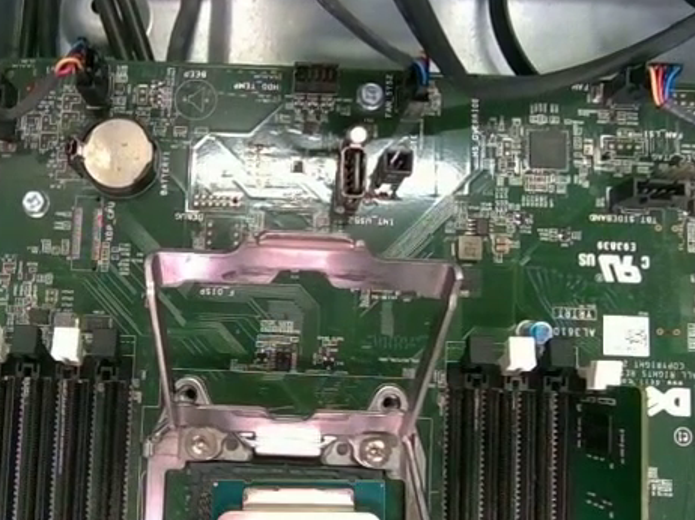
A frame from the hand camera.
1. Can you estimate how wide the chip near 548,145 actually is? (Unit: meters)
Approximately 0.011 meters.
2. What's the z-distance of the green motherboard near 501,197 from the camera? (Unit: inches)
The depth is 6.7 inches.
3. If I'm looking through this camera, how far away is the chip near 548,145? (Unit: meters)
It's 0.171 meters away.
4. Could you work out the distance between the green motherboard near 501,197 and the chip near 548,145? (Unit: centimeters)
Around 2.1 centimeters.
